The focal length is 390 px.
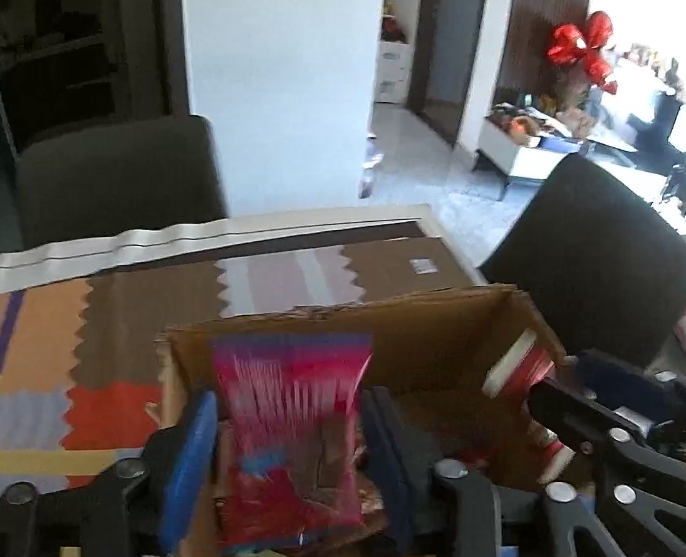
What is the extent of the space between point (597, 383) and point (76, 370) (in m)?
0.428

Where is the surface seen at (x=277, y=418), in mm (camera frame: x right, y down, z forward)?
(-19, 42, 109)

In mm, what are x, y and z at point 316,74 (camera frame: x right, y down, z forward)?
(-66, -659, 1122)

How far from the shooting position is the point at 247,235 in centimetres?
50.5

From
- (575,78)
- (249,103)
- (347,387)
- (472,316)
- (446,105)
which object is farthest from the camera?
(446,105)

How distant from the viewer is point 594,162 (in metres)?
0.599

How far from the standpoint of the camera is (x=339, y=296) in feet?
1.455

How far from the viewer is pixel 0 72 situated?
1.834 meters

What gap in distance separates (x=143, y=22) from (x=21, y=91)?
7.829 ft

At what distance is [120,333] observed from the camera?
1.186ft

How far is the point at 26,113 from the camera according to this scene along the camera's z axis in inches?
86.80

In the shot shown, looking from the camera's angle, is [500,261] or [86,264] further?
[500,261]

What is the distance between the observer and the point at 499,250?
77.8 cm

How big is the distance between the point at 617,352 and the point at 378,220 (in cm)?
49.3

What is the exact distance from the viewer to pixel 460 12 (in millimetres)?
2540

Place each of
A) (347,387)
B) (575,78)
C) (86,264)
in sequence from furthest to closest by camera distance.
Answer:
(575,78) → (86,264) → (347,387)

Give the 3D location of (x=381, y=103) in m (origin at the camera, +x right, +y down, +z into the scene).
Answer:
(0.400, -1.629, 3.323)

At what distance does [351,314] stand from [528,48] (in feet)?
8.318

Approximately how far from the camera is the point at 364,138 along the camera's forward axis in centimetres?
134.3

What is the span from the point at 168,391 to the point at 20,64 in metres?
3.538

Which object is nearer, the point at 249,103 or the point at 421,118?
the point at 249,103

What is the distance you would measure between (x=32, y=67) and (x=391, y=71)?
3.094 m

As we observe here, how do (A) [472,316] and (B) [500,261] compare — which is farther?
(B) [500,261]
